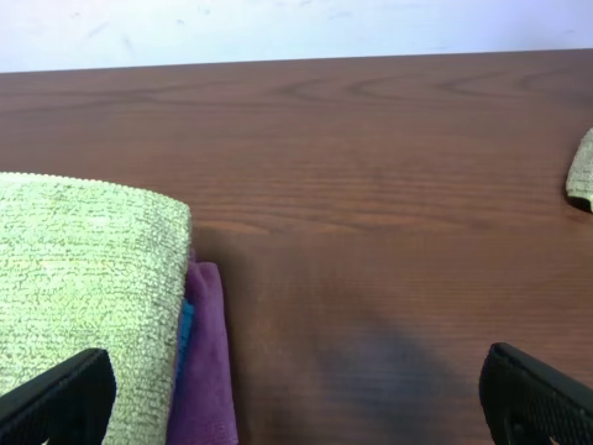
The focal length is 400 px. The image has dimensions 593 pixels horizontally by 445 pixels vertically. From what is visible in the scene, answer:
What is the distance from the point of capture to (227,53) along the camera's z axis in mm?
609

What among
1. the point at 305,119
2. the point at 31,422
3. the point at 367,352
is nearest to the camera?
the point at 31,422

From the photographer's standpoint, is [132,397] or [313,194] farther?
[313,194]

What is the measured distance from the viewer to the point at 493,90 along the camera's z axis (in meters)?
0.487

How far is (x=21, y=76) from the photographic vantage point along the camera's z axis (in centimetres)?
59.5

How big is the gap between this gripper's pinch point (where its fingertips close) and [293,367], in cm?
15.6

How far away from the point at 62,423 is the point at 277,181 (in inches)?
12.16

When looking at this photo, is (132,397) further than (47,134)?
No

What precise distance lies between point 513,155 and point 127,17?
547 millimetres

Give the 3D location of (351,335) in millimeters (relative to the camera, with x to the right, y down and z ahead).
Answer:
(35, 72, 255)

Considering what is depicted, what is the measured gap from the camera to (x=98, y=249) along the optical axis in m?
0.177

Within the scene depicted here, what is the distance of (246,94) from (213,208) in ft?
0.718

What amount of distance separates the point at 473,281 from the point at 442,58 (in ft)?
1.301

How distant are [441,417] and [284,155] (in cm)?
27.1

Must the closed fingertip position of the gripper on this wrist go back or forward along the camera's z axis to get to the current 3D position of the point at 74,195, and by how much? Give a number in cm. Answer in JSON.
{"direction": "forward", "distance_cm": 8.9}

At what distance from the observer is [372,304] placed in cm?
27.2

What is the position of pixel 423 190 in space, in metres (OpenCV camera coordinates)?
(0.111, -0.028, 0.355)

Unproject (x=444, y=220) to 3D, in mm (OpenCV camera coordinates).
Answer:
(120, -2, 328)

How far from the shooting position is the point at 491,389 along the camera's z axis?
0.268 ft

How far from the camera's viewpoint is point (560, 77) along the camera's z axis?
50.6 centimetres

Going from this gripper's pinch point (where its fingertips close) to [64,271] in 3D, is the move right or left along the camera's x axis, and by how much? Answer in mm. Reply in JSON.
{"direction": "left", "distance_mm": 99}

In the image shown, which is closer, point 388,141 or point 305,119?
point 388,141

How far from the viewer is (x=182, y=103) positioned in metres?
0.500

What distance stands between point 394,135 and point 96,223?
324mm

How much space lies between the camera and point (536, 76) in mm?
512

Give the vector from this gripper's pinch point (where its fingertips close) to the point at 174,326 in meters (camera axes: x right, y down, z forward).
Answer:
(-0.052, 0.013, 0.083)

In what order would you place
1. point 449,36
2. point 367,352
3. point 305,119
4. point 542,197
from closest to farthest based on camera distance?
point 367,352, point 542,197, point 305,119, point 449,36
